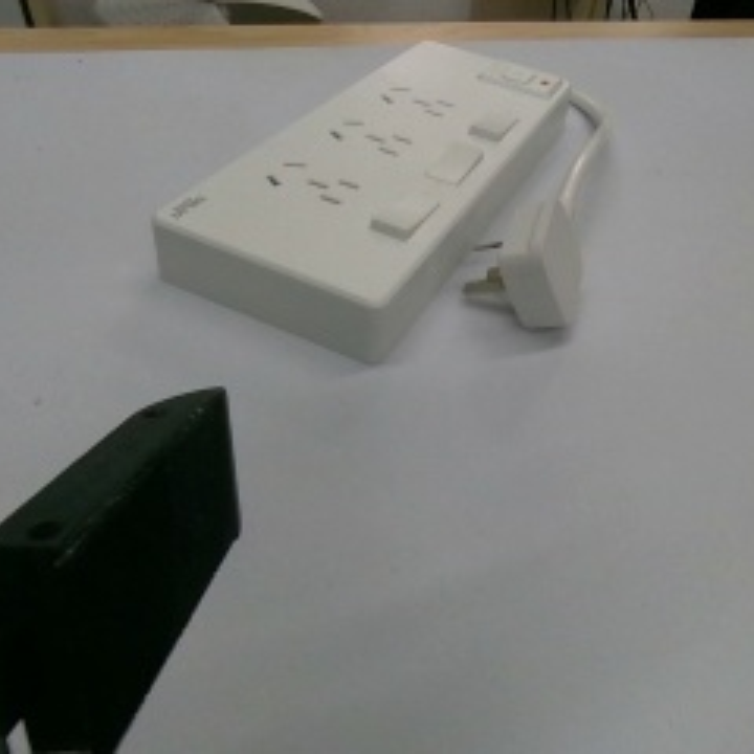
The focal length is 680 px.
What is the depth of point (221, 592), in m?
0.161
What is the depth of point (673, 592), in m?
0.176
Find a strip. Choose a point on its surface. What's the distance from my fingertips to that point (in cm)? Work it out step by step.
Where the fingertips would meet: pixel (511, 422), depth ~ 11.4 cm
Strip: pixel (369, 190), depth ~ 24.8 cm
Forward = object depth - fingertip depth = 24.8 - 11.4 = 13.4 cm
Right of the fingertips ~ -4.0 cm
Down from the fingertips ~ -7.6 cm
Total distance = sqrt(forward**2 + right**2 + down**2) = sqrt(13.4**2 + (-4.0)**2 + (-7.6)**2) = 15.9 cm
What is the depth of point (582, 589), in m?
0.174
